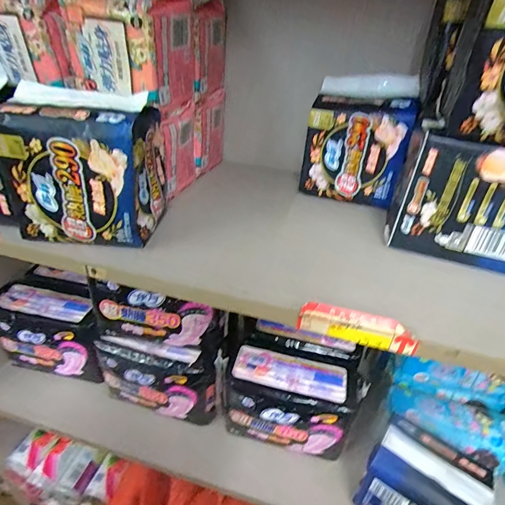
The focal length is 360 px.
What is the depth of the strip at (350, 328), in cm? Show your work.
Edges: (298, 315), (418, 342)
Physical span ≈ 9.4 cm
Span in pixels = sqrt((418 - 298)^2 + (342 - 315)^2) = 123 px
Distance from the camera = focal length * physical span / span in pixels = 360 * 9.4 / 123 = 27.5 cm
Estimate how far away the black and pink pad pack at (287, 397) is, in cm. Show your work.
Edges: (225, 350), (369, 389)
Physical span ≈ 20.5 cm
Span in pixels = sqrt((369 - 225)^2 + (389 - 350)^2) = 149 px
Distance from the camera = focal length * physical span / span in pixels = 360 * 20.5 / 149 = 49.5 cm
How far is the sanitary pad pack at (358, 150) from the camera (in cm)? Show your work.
Edges: (360, 74), (360, 204)
Physical span ≈ 15.7 cm
Span in pixels = 204 - 74 = 130 px
Distance from the camera = focal length * physical span / span in pixels = 360 * 15.7 / 130 = 43.5 cm
